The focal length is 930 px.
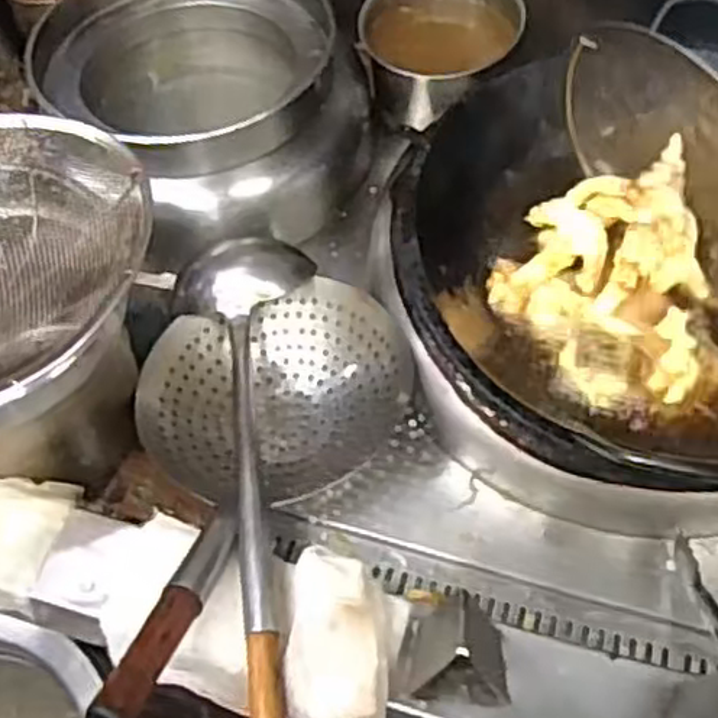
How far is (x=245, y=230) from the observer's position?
0.952 m

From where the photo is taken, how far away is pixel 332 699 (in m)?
0.620

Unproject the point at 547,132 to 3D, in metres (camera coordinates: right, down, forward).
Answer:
(0.186, -0.224, 0.905)

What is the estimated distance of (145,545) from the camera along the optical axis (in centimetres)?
73.9

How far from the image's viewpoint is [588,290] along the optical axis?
0.796m

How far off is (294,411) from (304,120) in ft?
1.055

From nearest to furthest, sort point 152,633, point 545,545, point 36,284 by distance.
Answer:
point 152,633 → point 36,284 → point 545,545

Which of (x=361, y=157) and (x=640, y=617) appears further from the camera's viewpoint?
(x=361, y=157)

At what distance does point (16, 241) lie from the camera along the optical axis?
29.44 inches

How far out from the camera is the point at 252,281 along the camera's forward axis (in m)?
0.867

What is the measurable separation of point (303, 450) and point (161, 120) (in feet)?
1.392

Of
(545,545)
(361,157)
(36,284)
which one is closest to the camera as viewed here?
(36,284)

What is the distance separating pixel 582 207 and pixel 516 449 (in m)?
0.222

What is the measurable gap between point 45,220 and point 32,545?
258mm

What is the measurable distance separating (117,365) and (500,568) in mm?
368

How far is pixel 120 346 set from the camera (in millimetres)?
809

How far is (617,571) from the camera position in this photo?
2.612 feet

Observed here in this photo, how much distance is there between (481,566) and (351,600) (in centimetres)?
18.9

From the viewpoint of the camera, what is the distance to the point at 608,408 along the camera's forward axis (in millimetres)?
728

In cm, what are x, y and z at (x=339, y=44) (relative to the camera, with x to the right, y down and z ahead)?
(-2.2, -34.6, 100.3)

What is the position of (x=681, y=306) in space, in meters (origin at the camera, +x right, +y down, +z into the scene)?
(0.263, -0.044, 0.761)

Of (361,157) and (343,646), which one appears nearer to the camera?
(343,646)

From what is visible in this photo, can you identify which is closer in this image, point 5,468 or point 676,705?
point 676,705
